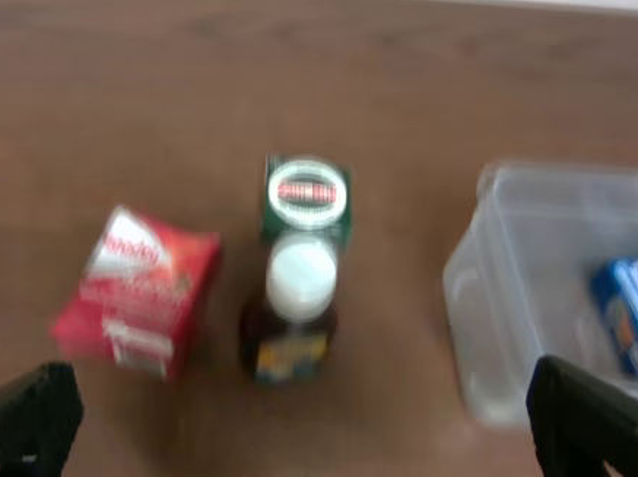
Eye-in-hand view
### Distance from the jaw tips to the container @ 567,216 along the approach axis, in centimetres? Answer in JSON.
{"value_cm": 20.2}

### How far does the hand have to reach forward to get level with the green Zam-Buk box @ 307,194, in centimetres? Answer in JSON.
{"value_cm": 24.0}

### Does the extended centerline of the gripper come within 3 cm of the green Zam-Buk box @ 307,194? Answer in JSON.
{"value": false}

